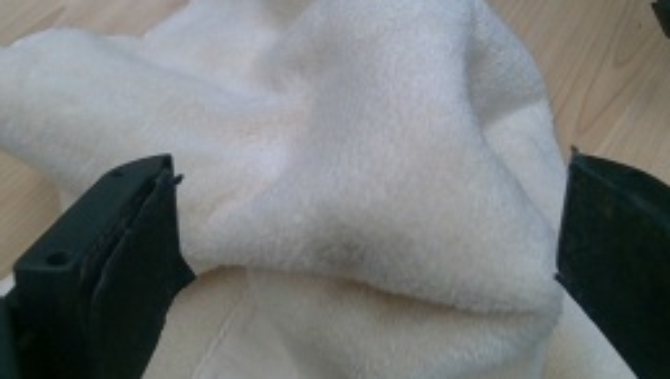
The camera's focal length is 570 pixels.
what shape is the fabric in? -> an irregular, crumpled heap with folds
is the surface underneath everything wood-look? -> yes, it has a light wood grain look.
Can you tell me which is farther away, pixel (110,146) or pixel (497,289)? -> pixel (110,146)
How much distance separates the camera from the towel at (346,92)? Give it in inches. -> 6.7
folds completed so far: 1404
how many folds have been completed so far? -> 1404 folds have been completed so far.
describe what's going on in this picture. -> a soft, cream-coloured cloth lies crumpled on a light wood-look surface. two dark gripper fingers reach in from the left and right, one on each side of the cloth. there's also a bit of something dark in the top right corner.
